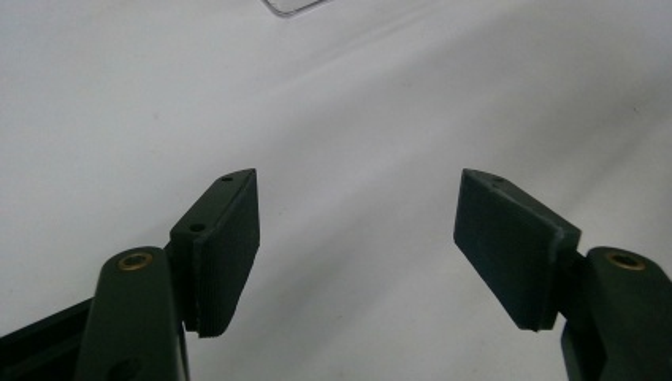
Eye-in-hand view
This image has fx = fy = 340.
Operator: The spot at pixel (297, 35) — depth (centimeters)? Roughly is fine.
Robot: 20 cm
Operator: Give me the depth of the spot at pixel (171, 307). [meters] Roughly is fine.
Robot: 0.06 m
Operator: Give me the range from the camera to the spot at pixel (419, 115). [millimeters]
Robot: 199 mm
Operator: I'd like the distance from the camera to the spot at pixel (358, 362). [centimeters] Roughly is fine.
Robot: 14 cm
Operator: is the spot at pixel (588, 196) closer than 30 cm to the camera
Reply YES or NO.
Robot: YES
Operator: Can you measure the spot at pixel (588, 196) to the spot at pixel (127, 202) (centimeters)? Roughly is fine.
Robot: 25 cm
